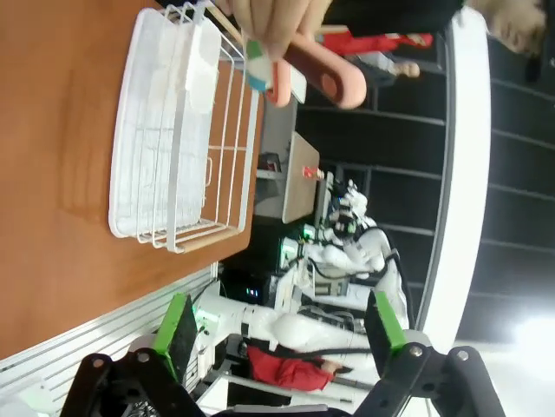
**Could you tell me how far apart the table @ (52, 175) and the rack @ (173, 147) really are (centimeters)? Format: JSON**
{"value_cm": 18.6}

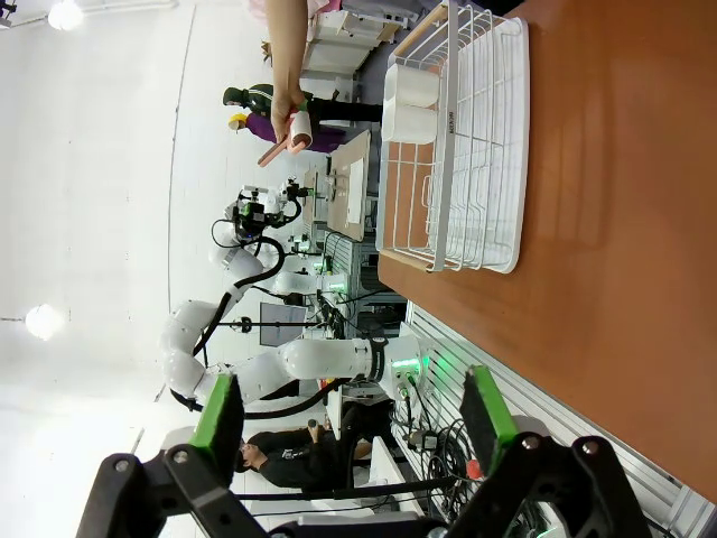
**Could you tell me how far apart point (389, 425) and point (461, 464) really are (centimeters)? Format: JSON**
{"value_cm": 71.0}

